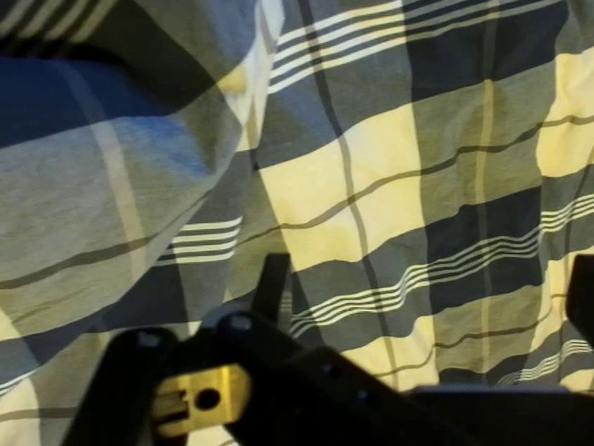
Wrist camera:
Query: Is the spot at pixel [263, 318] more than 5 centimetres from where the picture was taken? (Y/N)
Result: Y.
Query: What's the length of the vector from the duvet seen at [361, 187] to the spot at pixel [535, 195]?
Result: About 22.7 centimetres.
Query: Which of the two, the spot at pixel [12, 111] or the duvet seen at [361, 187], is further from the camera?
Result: The duvet seen at [361, 187].
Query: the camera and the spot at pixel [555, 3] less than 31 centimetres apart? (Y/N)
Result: N.
